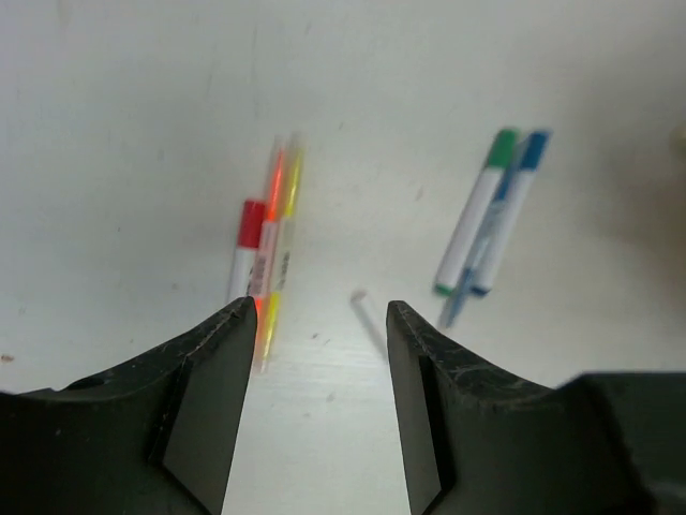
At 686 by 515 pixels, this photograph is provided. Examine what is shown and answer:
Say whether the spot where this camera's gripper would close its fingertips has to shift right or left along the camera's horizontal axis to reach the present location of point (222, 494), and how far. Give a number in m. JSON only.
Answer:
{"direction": "left", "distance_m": 0.024}

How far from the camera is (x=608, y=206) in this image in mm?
310

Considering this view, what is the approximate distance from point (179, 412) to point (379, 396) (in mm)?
234

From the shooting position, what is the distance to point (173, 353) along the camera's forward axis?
94 mm

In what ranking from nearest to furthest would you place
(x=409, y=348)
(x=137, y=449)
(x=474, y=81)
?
(x=137, y=449)
(x=409, y=348)
(x=474, y=81)

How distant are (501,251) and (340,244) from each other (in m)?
0.11

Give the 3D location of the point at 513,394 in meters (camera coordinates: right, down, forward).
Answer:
(0.029, 0.021, 0.067)

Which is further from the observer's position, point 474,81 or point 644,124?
point 644,124

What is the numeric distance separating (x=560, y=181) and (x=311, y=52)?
19.6 cm

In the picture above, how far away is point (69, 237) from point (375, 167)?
0.637 ft

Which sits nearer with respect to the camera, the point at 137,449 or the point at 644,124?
the point at 137,449

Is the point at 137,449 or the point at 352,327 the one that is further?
the point at 352,327

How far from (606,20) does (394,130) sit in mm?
176

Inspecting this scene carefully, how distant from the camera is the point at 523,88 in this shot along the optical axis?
0.951 ft

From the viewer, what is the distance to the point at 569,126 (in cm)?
29.8

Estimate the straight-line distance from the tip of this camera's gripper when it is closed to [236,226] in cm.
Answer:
13.5

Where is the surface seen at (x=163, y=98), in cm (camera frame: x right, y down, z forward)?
(-10.3, -9.8, 25.2)

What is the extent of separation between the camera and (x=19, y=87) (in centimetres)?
23.9

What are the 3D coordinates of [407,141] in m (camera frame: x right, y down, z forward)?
(0.049, -0.080, 0.279)

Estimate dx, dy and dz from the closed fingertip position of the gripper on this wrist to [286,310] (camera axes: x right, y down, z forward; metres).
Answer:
(-0.026, 0.015, 0.127)

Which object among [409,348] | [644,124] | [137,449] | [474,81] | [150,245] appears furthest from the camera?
[644,124]

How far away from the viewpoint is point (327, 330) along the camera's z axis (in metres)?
0.28

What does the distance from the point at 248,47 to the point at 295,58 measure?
29 millimetres

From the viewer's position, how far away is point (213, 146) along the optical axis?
25.9cm

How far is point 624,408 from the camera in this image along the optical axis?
3.3 centimetres

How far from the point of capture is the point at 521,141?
292 millimetres

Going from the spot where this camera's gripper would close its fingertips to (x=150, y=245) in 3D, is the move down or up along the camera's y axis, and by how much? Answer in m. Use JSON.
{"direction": "up", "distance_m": 0.027}
